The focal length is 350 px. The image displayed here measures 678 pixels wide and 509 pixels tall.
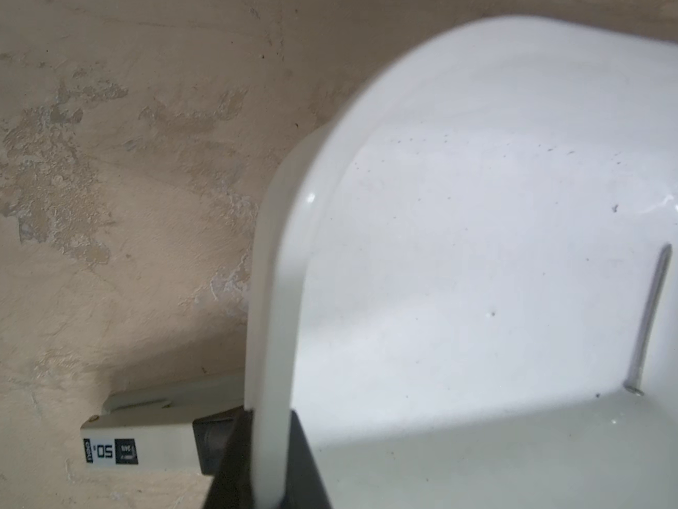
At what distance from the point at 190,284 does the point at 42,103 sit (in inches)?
6.46

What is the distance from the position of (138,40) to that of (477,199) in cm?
22.9

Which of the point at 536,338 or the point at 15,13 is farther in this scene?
the point at 15,13

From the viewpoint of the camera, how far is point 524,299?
174 mm

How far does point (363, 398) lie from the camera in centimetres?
14.9

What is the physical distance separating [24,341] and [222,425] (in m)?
0.17

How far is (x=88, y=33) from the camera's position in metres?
0.21

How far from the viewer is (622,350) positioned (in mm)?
206

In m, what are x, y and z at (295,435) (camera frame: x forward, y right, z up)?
(0.079, -0.010, -0.037)

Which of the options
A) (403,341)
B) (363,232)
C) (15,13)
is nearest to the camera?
(363,232)

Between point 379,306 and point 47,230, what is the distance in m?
0.23

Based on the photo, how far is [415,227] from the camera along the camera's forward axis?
140 mm

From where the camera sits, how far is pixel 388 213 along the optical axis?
0.437 ft

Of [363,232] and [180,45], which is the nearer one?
[363,232]

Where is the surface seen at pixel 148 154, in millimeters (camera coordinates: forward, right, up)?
(212, -128, 63)

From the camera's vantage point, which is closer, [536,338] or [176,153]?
[536,338]

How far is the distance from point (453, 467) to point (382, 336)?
0.214ft

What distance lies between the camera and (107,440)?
0.590ft

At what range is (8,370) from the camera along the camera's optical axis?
0.702 feet

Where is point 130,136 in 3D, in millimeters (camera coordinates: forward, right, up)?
(211, -141, 75)

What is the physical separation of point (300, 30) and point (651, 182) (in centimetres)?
19.6

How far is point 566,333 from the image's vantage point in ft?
0.62

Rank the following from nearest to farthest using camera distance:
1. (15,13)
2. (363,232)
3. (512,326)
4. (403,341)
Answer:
(363,232)
(403,341)
(512,326)
(15,13)
